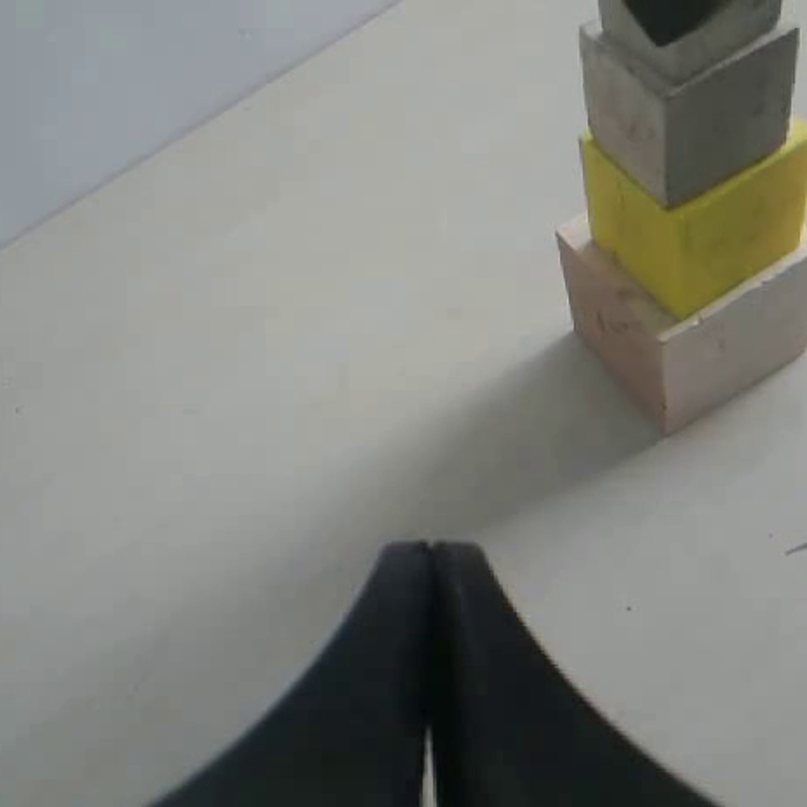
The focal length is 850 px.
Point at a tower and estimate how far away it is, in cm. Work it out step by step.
Location: (694, 333)
Opposite edges: (581, 216), (804, 216)
Apparent size = 804 − 581 = 223 px
True size ≈ 8.7 cm
Depth = focal length × true size ÷ apparent size = 850 × 8.7 ÷ 223 = 33.2 cm
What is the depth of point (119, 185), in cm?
62.3
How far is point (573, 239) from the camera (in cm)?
38.3
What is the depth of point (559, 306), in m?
0.464
